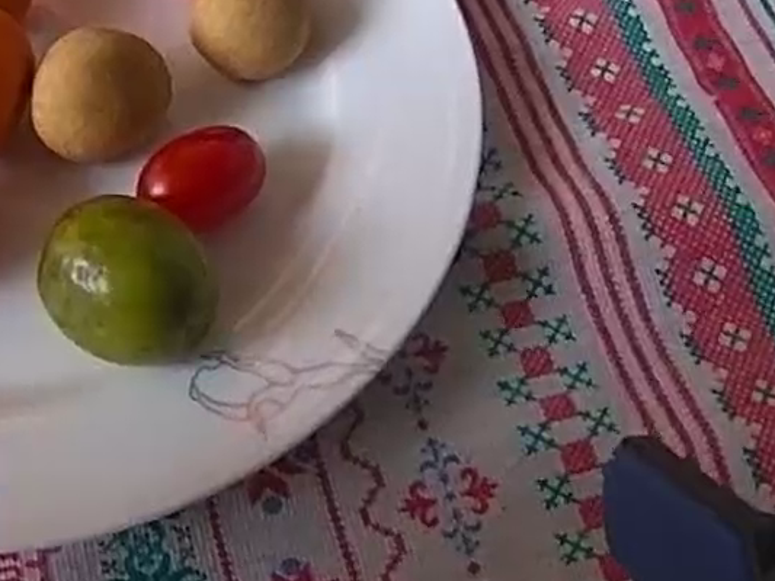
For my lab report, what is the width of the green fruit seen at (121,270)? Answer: roughly 3.3 cm
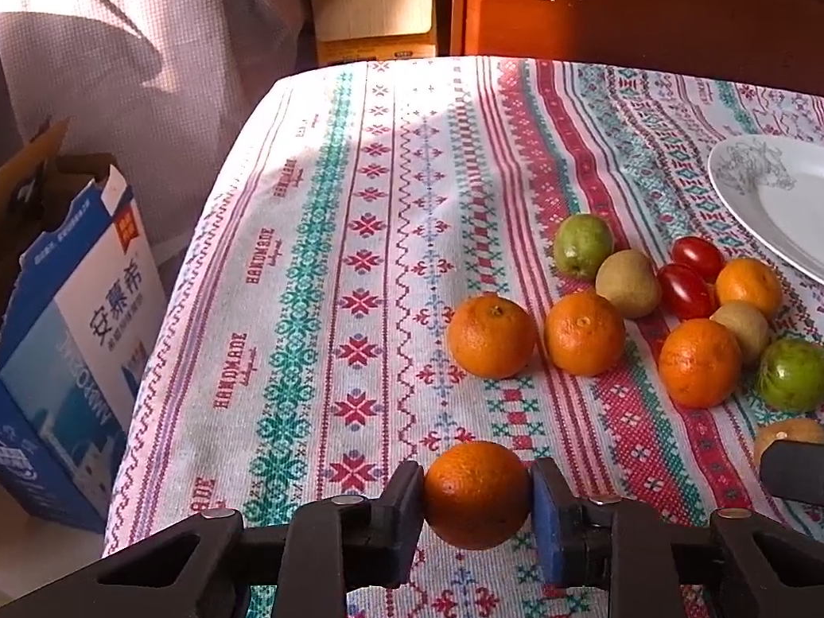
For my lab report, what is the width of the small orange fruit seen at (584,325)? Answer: roughly 3.0 cm
